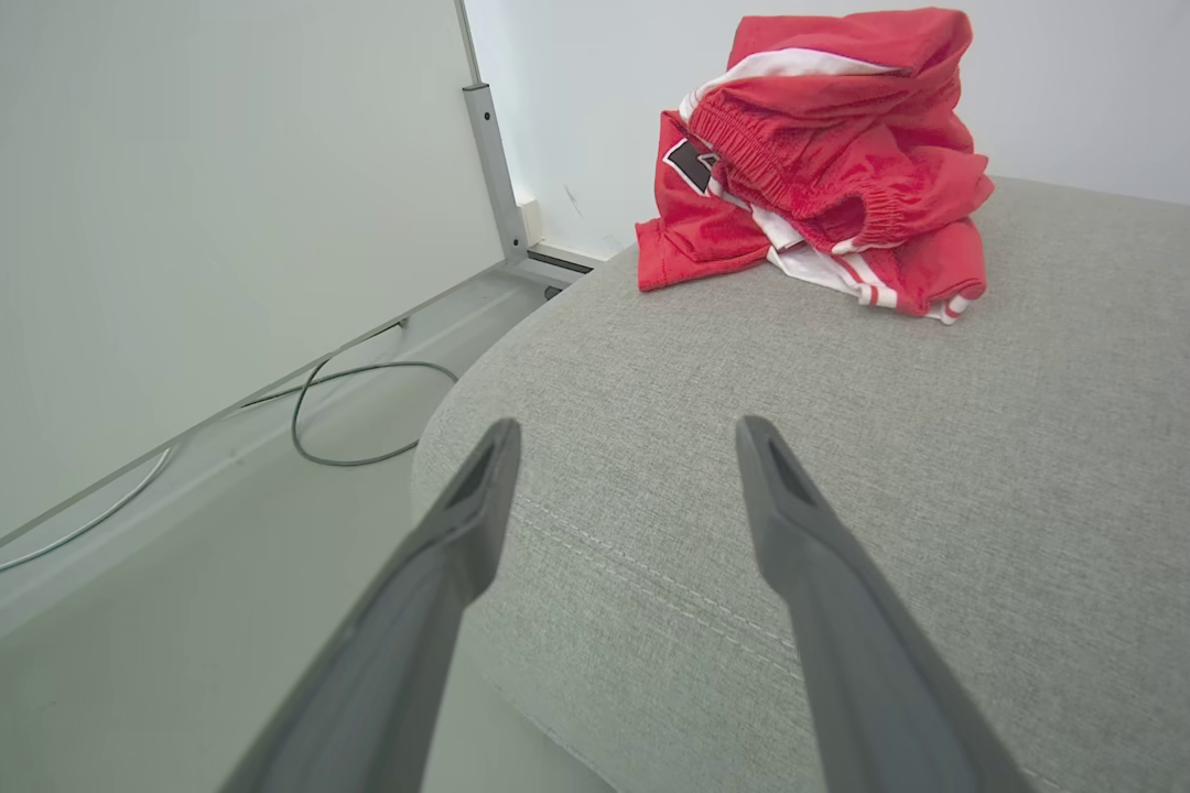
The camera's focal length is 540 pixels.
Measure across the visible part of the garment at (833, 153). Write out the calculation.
Real span ≈ 20.6 cm
Edges: (661, 136), (983, 169)
Apparent span = sqrt((983 - 661)^2 + (169 - 136)^2) = 324 px
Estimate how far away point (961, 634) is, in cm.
18.2
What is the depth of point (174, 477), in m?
0.706
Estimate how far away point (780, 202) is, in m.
0.318
